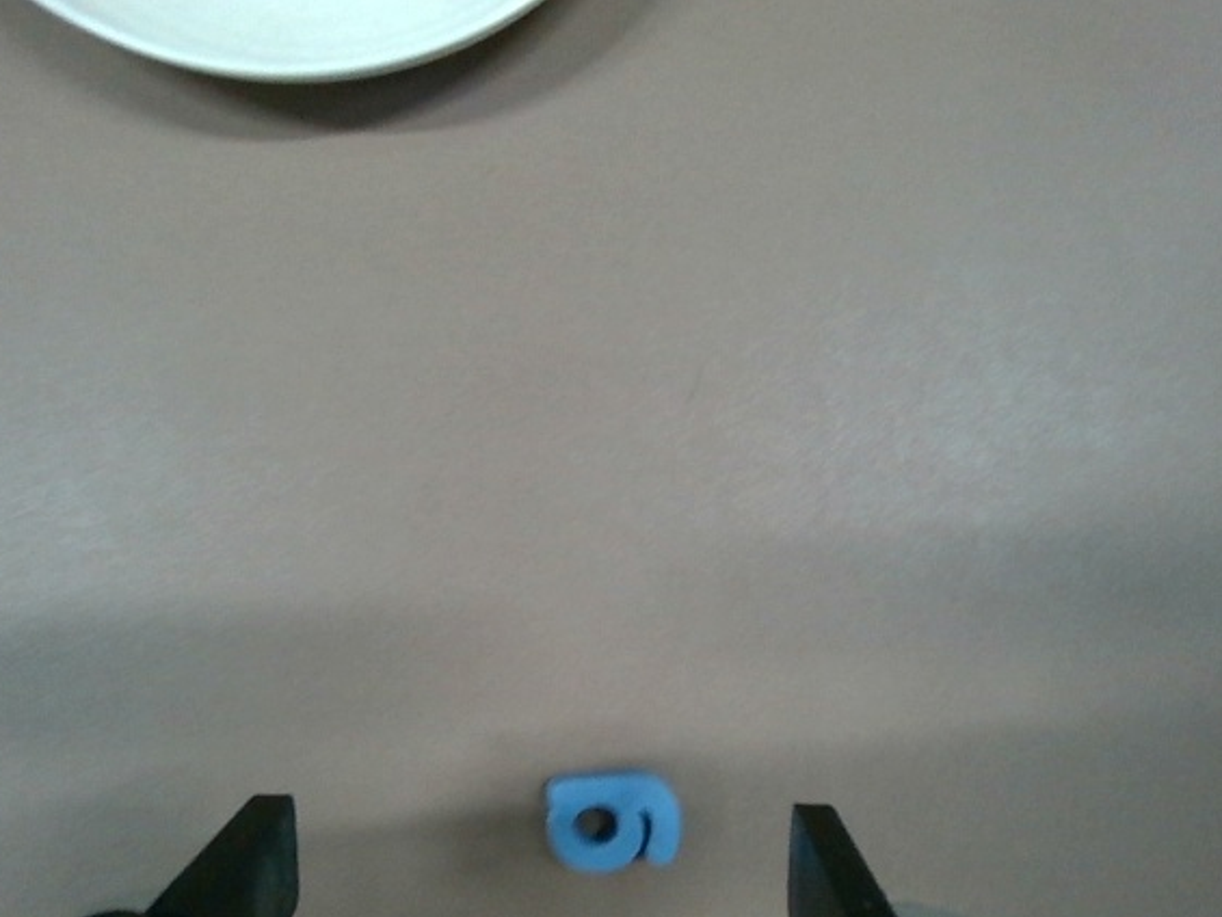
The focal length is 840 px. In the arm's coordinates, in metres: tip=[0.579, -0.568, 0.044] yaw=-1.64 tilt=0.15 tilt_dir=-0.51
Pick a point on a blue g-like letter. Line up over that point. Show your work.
Blue g-like letter: at (613, 825)
Going straight down, the gripper lands at: (544, 782)
Gap right in the picture ≈ 0.018 m
Gap up in the picture ≈ -0.011 m
Picture right, in the arm's axes = (cos(yaw), sin(yaw)) = (cos(-1.64), sin(-1.64)) = (-0.069, -0.998)
Picture up, in the arm's axes = (-sin(yaw), cos(yaw)) = (0.998, -0.069)
Move = gap right × picture right + gap up × picture up = 0.018 × (-0.069, -0.998) + (-0.011) × (0.998, -0.069) = (-0.012, -0.017) m
Goal = tip + move = (0.579, -0.568) + (-0.012, -0.017) = (0.567, -0.585) m
Distance to move = √((-0.012)² + (-0.017)²) = 0.021 m
Lined up before moving (within 0.02 m)? 0.021 ≥ 0.02, so no
